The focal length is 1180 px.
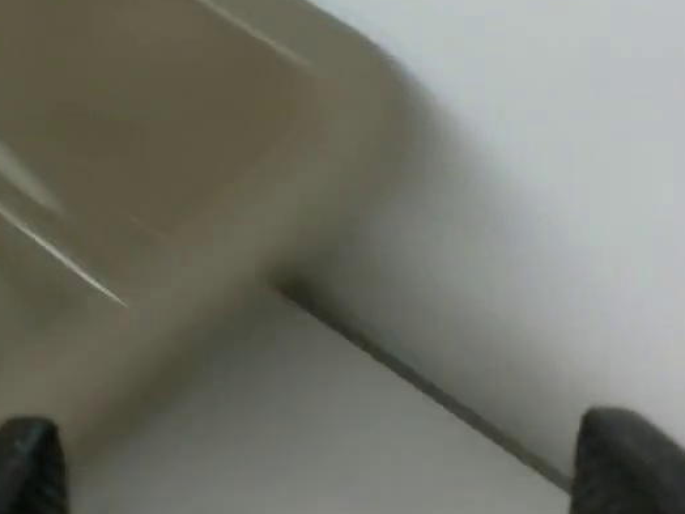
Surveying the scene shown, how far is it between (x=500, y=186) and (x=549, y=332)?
0.040 meters

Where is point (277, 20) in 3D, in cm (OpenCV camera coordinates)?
(-1.2, -4.5, 22.5)

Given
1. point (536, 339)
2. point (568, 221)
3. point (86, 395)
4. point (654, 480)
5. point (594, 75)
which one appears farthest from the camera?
point (536, 339)

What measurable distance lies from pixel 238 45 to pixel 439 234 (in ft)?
0.238

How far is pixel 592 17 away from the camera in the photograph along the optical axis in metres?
0.204

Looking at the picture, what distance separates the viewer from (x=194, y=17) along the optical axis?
0.745 feet

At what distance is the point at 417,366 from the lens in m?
0.296

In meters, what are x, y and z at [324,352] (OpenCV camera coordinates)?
(-0.004, 0.023, 0.287)

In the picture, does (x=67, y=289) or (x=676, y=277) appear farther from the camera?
(x=67, y=289)

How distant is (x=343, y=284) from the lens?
0.306 m

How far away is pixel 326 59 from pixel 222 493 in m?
0.102

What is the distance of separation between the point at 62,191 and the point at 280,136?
98mm

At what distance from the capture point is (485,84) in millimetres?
231

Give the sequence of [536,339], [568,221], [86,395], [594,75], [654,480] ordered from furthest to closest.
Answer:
[536,339], [568,221], [594,75], [86,395], [654,480]

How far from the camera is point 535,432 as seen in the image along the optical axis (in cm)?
29.3

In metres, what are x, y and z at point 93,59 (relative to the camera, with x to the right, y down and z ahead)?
(-0.055, -0.044, 0.258)

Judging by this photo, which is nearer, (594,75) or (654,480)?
(654,480)

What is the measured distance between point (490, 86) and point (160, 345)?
0.091m

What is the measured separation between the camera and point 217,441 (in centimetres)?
27.1

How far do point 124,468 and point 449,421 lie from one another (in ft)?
0.246

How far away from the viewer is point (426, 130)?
25.0 cm

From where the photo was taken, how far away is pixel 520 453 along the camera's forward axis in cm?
28.4

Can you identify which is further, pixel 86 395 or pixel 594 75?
pixel 594 75
